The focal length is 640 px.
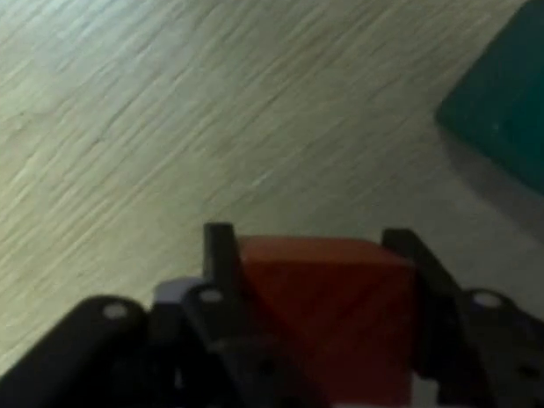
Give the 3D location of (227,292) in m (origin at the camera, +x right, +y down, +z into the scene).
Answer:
(-0.009, 0.018, 0.128)

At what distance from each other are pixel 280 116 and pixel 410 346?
0.106 metres

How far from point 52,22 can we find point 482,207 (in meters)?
0.166

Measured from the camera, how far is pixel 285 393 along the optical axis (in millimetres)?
92

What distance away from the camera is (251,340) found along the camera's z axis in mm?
105

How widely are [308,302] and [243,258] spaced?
0.057 ft

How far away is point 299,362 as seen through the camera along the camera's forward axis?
14.6 cm

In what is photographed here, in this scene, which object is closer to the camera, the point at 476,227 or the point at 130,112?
the point at 130,112

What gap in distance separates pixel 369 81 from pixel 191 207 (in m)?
0.077

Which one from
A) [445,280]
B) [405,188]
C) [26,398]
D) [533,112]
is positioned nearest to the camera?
[26,398]

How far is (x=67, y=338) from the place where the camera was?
0.106 meters

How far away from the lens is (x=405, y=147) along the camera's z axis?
9.38 inches

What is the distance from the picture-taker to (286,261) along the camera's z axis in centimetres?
14.4

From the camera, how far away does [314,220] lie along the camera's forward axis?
0.787 feet

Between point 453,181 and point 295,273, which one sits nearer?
point 295,273

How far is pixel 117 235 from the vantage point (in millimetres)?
233

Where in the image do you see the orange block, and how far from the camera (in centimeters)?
(338, 312), 14.5 centimeters

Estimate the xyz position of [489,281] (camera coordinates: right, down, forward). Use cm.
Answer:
(7.9, 2.9, 25.2)
